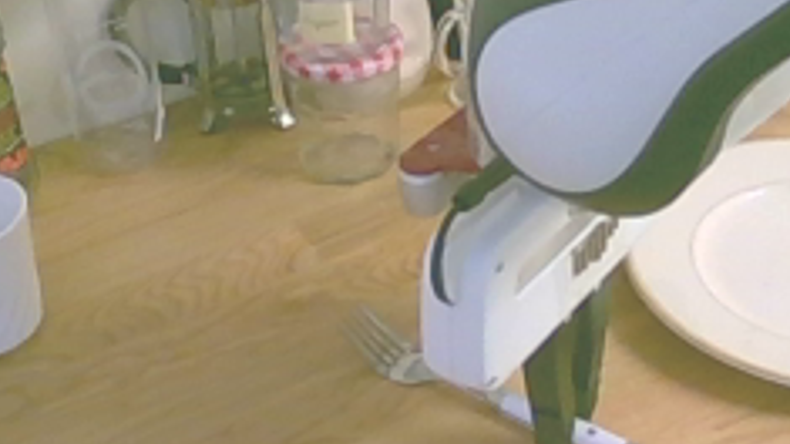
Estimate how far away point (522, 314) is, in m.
0.59
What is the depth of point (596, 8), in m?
0.41
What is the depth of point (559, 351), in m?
0.66
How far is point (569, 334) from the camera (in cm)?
65.6
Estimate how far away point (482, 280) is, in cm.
55.6
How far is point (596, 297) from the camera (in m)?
0.67
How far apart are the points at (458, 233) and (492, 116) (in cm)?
11.1
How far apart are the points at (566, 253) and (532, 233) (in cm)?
3.9
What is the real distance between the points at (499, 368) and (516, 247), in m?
0.06
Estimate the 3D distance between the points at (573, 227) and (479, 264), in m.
0.08
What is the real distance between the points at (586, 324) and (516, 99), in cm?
25.3
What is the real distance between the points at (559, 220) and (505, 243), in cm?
4.5
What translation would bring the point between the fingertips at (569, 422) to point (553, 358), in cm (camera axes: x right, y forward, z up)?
-1.2, -4.8, 3.9
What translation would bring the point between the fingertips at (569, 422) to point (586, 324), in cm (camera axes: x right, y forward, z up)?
0.5, -4.2, 5.5
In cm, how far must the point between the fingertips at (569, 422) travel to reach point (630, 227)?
11.9
